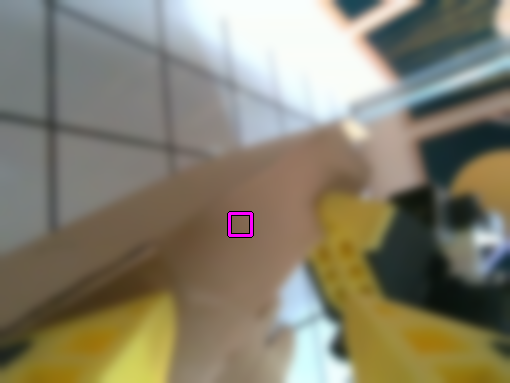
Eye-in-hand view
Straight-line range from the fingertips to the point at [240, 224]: 0.040 m.
